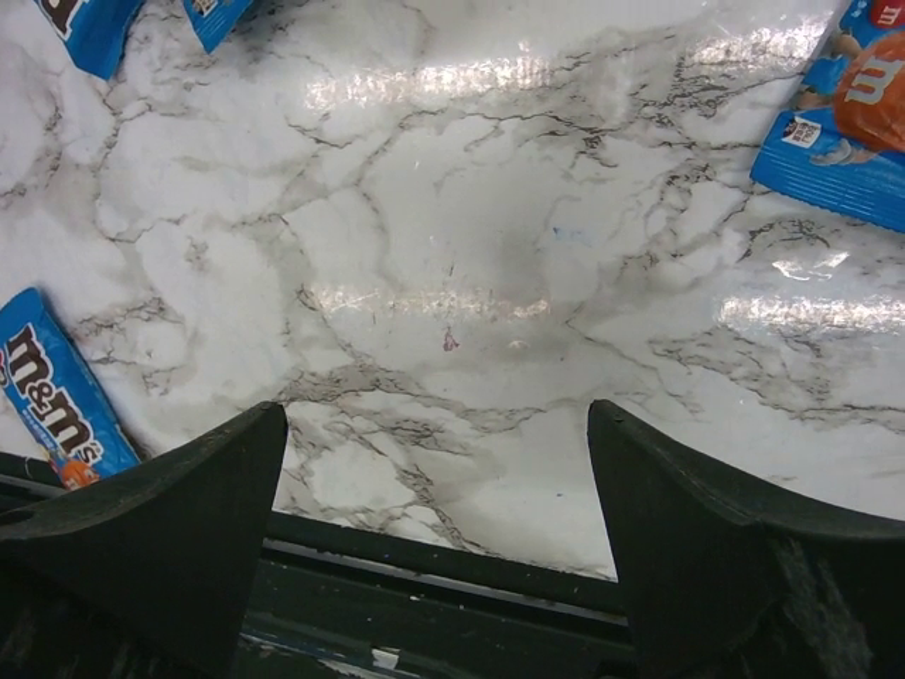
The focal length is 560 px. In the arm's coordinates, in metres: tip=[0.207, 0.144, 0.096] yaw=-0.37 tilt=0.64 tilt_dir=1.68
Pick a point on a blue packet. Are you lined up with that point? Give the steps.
Blue packet: at (48, 382)
Where the gripper would land if lowered vertically: (509, 330)
Gap right in the picture ~ -0.252 m
Gap up in the picture ~ -0.044 m
Picture right, in the arm's axes = (cos(yaw), sin(yaw)) = (cos(-0.37), sin(-0.37)) = (0.932, -0.362)
Picture up, in the arm's axes = (-sin(yaw), cos(yaw)) = (0.362, 0.932)
Move = gap right * picture right + gap up * picture up = -0.252 * (0.932, -0.362) + (-0.044) * (0.362, 0.932) = (-0.251, 0.050) m
Target = tip + move = (0.207, 0.144) + (-0.251, 0.050) = (-0.044, 0.194) m
Length of the move = sqrt((-0.251)**2 + 0.050**2) = 0.256 m
Lined up (within 0.02 m)? 0.256 >= 0.02, so no
